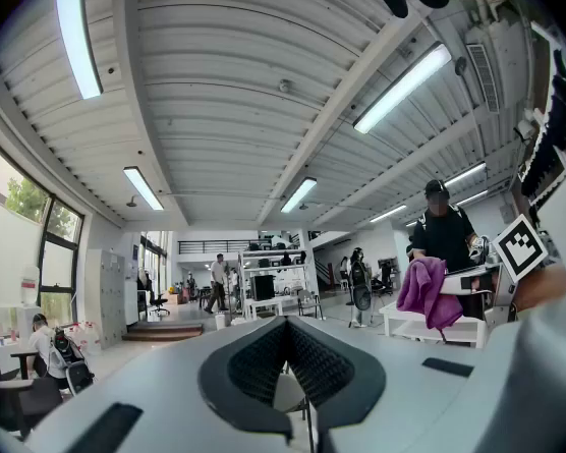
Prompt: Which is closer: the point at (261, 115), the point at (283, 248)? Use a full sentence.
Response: Comparing how far the point at (261, 115) and the point at (283, 248) are from the camera, the nearer is the point at (261, 115).

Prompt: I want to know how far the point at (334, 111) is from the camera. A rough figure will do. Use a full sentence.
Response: From where the picture was taken, the point at (334, 111) is about 1.4 m away.

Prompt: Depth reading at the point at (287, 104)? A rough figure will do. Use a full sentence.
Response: The estimated depth of the point at (287, 104) from the camera is 1.5 m.

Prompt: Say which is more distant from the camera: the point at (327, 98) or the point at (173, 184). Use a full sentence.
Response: Checking the point at (327, 98) against the point at (173, 184), the farther from the camera turns out to be the point at (173, 184).

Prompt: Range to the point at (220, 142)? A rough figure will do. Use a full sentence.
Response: Along the camera's viewing axis, the point at (220, 142) is 1.9 m out.

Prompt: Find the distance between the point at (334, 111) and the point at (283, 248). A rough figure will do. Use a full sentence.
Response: The estimated distance from the point at (283, 248) to the point at (334, 111) is 3.4 m.

